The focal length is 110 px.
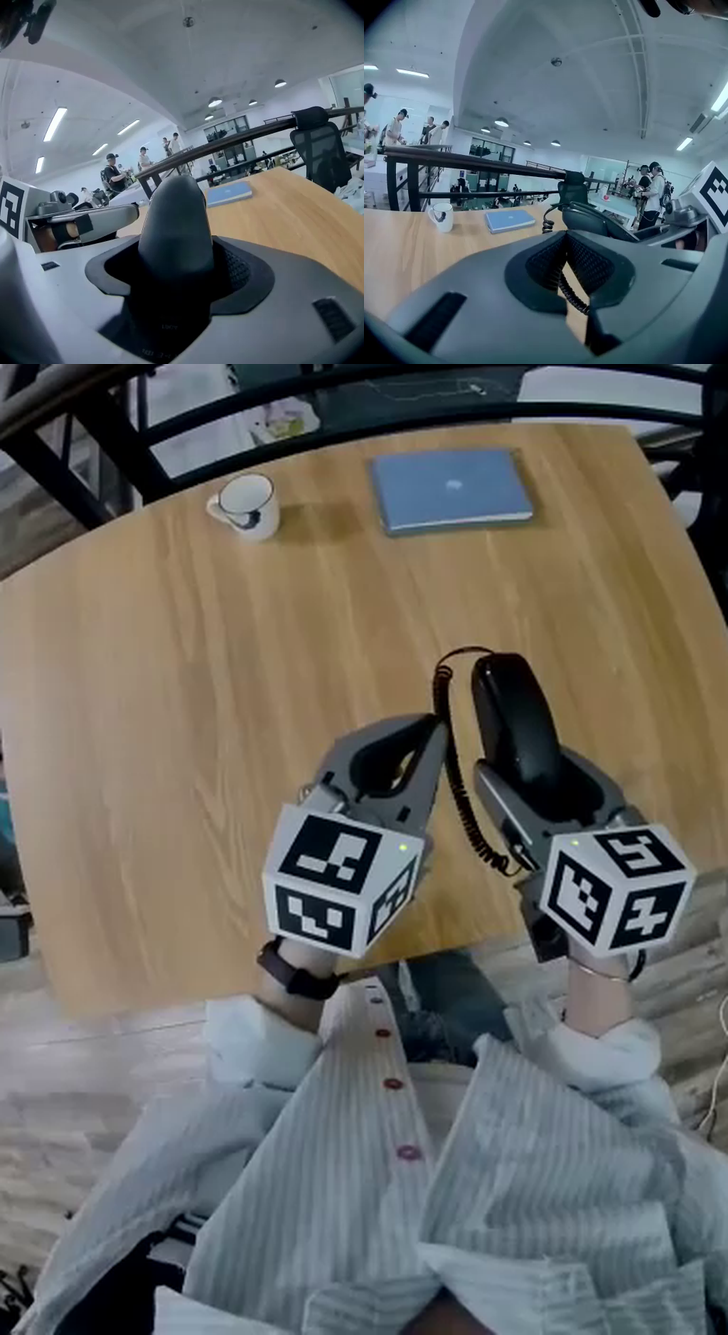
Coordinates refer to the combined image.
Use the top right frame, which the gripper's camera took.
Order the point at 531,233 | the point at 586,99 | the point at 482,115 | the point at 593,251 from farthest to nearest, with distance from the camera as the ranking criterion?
the point at 482,115 > the point at 586,99 > the point at 531,233 > the point at 593,251

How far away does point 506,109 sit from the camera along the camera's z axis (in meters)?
4.263

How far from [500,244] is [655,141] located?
19.518 feet

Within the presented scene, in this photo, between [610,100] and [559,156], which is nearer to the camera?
[610,100]

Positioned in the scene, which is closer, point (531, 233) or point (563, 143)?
point (531, 233)

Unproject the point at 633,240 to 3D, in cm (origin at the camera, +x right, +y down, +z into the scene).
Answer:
(10.4, 7.4, 9.7)

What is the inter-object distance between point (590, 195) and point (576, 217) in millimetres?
1604

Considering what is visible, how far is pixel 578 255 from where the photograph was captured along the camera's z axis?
0.261ft

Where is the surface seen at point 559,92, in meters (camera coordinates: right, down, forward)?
(0.328, -2.835, 2.807)

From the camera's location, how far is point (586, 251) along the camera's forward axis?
0.072 metres

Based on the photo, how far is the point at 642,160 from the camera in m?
3.519

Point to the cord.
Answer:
(571, 293)

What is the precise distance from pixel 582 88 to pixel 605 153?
2.985m

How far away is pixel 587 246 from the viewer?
0.234ft

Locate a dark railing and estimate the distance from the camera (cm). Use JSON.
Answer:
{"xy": [476, 159], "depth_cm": 59.3}

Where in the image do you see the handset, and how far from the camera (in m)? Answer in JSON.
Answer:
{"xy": [594, 221], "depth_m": 0.124}

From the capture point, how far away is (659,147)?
3.009 m

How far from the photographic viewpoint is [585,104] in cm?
300.8

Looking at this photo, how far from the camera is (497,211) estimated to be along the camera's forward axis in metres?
0.549

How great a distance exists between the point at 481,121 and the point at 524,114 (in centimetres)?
246.8
